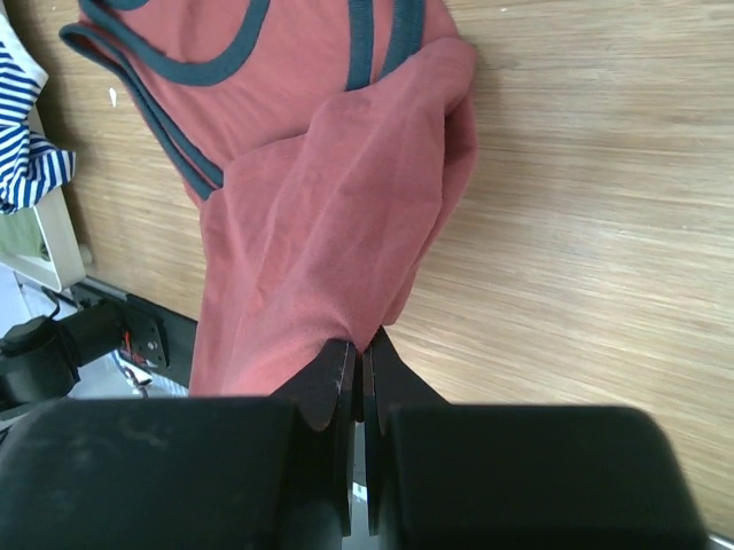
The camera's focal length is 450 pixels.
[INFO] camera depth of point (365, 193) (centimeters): 18.4
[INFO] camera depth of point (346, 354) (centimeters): 10.9
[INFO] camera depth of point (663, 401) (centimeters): 24.3
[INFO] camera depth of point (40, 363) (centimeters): 46.2
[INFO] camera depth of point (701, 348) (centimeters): 22.3
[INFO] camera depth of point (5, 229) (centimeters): 57.9
